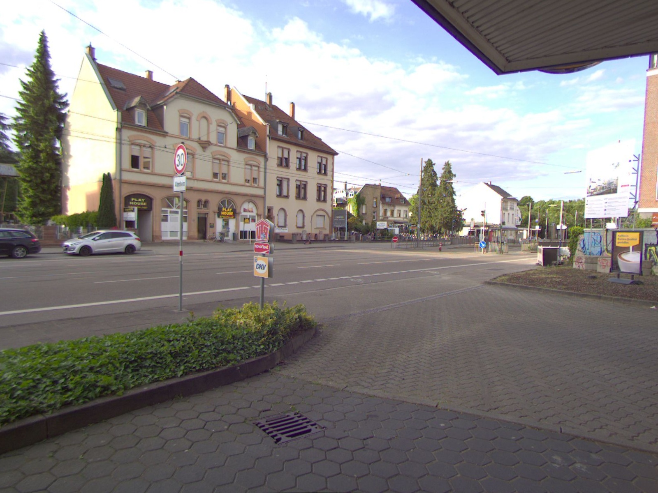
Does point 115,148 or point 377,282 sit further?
point 115,148

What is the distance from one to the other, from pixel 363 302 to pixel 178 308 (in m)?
4.35

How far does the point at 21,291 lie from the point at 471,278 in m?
14.0

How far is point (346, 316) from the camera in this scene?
8329 mm

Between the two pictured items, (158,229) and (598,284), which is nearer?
(598,284)

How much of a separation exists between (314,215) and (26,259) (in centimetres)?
3598

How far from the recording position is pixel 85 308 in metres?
8.40

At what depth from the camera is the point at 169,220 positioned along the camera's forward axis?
36.2m

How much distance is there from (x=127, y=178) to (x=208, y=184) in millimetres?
7920

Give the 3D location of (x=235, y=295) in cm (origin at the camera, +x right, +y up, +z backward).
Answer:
(-236, -119, -1008)

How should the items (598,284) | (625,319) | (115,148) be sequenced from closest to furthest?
(625,319) < (598,284) < (115,148)

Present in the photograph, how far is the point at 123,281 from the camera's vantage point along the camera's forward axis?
11892mm

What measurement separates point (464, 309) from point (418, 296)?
2109 millimetres

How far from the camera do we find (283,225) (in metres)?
47.3

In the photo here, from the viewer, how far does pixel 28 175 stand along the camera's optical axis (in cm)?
3792

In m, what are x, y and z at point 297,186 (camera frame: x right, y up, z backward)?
(-3.83, 6.99, -49.12)

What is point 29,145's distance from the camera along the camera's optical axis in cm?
3820

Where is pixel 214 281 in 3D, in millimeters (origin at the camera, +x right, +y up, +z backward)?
(-3638, -1071, -12659)

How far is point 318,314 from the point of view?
336 inches

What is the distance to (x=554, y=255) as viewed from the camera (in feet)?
76.9

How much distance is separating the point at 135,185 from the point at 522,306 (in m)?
32.3

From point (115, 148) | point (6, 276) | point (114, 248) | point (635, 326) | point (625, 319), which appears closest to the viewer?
point (635, 326)

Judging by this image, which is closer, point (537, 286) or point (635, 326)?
point (635, 326)
